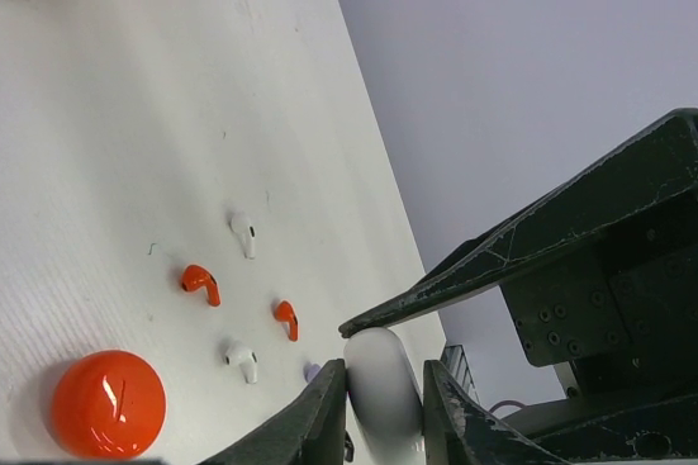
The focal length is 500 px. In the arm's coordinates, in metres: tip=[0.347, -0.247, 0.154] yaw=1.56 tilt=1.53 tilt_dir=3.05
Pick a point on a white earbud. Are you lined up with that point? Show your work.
White earbud: at (241, 227)
Where the gripper would land if it went straight down: (93, 430)
Error right in the picture ≈ 0.063 m
Error up in the picture ≈ 0.166 m
Picture right, in the arm's axes = (cos(yaw), sin(yaw)) = (cos(1.56), sin(1.56)) = (0.011, 1.000)
Picture up, in the arm's axes = (-sin(yaw), cos(yaw)) = (-1.000, 0.011)
Move = error right × picture right + error up × picture up = 0.063 × (0.011, 1.000) + 0.166 × (-1.000, 0.011) = (-0.165, 0.065) m
Target = tip + move = (0.347, -0.247) + (-0.165, 0.065) = (0.182, -0.182) m
Length of the move = √((-0.165)² + 0.065²) = 0.177 m
Lined up (within 0.02 m)? 0.177 ≥ 0.02, so no
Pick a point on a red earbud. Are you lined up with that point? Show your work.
Red earbud: at (196, 278)
Where the gripper would land if it went straight down: (93, 430)
Error right in the picture ≈ 0.037 m
Error up in the picture ≈ 0.103 m
Picture right, in the arm's axes = (cos(yaw), sin(yaw)) = (cos(1.56), sin(1.56)) = (0.011, 1.000)
Picture up, in the arm's axes = (-sin(yaw), cos(yaw)) = (-1.000, 0.011)
Move = error right × picture right + error up × picture up = 0.037 × (0.011, 1.000) + 0.103 × (-1.000, 0.011) = (-0.103, 0.038) m
Target = tip + move = (0.347, -0.247) + (-0.103, 0.038) = (0.244, -0.209) m
Length of the move = √((-0.103)² + 0.038²) = 0.110 m
Lined up (within 0.02 m)? 0.110 ≥ 0.02, so no
